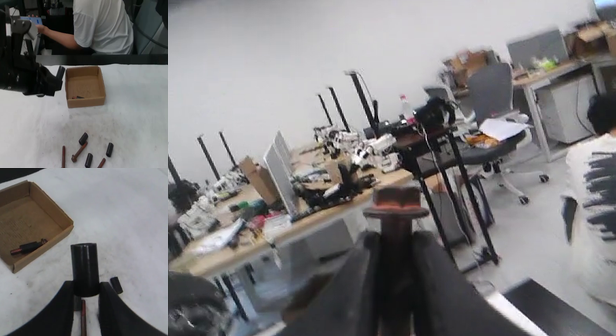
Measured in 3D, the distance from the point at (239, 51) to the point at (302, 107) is ninety-one centimetres.
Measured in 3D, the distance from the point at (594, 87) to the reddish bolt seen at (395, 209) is three hundred seventy-five centimetres.
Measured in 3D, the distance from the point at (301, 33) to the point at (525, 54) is two hundred fifty centimetres.
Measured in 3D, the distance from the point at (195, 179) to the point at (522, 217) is three hundred sixty-nine centimetres.
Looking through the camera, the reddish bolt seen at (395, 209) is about eleven centimetres away.
